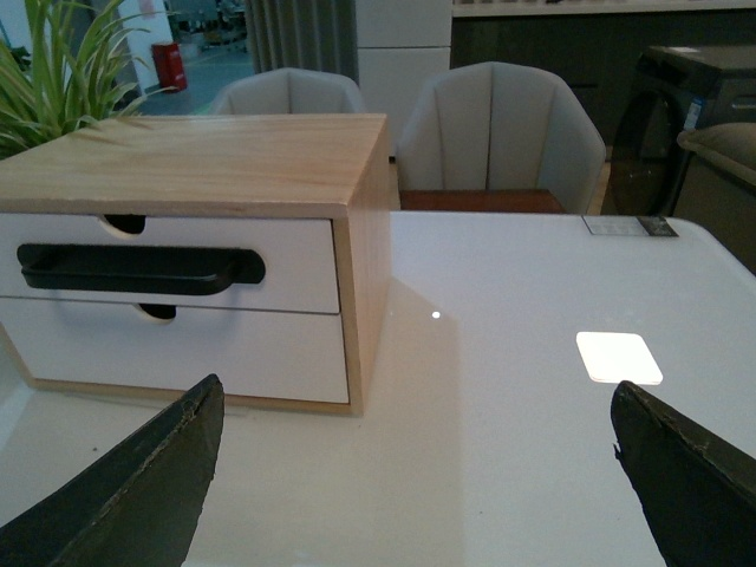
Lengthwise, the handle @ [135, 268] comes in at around 18.8 cm.
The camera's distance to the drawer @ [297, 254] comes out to 34.4 cm.
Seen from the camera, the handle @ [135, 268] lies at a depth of 34.4 cm.
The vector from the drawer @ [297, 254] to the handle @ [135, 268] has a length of 12.0 cm.
